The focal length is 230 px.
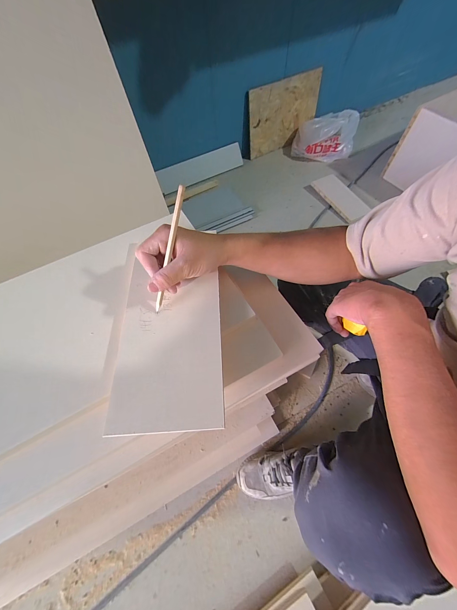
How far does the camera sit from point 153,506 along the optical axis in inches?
22.91

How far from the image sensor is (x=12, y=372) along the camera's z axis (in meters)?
0.310

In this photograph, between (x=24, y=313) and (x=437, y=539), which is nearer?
(x=437, y=539)

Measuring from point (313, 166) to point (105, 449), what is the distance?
1.540 m

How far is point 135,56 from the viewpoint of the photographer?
0.803 meters

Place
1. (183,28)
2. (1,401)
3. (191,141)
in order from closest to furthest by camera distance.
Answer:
(1,401), (183,28), (191,141)

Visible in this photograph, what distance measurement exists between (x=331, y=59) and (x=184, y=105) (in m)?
0.820

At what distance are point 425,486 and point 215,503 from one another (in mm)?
604

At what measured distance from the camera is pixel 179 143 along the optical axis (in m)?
1.243

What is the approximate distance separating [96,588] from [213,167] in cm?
166.0

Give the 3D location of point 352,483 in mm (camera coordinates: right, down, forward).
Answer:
(127, 184, 234)

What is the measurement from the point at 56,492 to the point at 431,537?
0.387 meters

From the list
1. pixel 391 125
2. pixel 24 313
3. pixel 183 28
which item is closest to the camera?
pixel 24 313

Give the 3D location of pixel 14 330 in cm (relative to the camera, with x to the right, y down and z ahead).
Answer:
(-30.9, 3.8, 33.5)

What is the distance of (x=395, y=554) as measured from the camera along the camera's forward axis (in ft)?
0.659

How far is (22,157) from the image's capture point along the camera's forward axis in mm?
734

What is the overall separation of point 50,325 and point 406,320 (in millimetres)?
462

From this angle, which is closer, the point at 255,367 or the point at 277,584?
the point at 255,367

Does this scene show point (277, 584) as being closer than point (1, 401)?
No

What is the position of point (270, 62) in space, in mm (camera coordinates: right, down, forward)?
(190, -1100, 1067)

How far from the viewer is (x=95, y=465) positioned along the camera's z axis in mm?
281

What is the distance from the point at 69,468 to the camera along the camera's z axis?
0.914 feet

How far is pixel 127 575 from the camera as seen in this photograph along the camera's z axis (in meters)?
0.560
